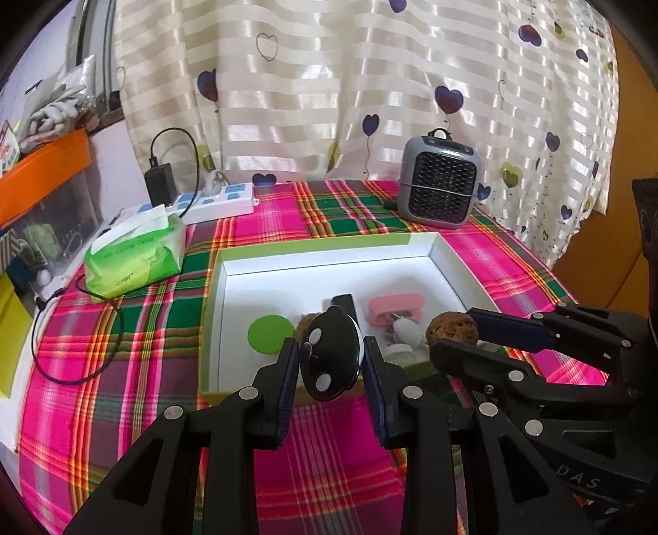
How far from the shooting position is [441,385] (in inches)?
6.86

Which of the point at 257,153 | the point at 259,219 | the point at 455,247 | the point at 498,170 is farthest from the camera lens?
the point at 498,170

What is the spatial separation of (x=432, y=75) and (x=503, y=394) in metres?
0.551

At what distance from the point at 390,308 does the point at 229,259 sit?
0.529 ft

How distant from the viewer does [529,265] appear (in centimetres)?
30.6

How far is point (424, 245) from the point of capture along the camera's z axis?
281mm

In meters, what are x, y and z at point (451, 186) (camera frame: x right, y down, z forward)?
(0.173, -0.131, 0.310)

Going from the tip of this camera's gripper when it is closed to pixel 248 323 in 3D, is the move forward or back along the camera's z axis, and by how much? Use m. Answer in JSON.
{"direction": "forward", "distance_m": 0.081}

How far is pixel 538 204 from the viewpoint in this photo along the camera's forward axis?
0.628 metres

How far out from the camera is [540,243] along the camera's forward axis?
671 mm

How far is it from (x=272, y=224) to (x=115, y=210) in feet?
1.280

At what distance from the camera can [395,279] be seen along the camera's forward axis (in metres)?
0.262

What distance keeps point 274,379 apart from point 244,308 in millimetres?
147

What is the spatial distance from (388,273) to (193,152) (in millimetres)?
382

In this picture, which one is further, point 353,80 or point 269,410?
point 353,80

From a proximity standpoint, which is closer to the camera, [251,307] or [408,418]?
[408,418]

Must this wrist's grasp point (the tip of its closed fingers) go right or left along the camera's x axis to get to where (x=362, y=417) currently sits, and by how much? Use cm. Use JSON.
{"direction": "right", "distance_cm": 2.3}

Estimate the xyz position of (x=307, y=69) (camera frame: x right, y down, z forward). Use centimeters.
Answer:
(-3.6, -35.4, 31.8)

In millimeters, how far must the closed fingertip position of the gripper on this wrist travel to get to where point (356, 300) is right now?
112

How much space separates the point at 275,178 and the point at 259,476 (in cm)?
46.3

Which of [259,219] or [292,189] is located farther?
[292,189]

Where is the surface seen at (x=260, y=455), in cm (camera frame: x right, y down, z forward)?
(-4.5, 11.5, 13.1)

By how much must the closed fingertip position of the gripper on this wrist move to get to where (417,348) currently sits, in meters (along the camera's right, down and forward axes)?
(0.068, 0.018, 0.050)

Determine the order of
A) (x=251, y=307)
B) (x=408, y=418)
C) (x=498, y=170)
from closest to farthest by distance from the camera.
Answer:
(x=408, y=418) < (x=251, y=307) < (x=498, y=170)

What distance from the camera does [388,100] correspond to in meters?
0.368

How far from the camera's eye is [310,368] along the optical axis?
0.117 m

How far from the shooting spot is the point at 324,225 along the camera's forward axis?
34.4 cm
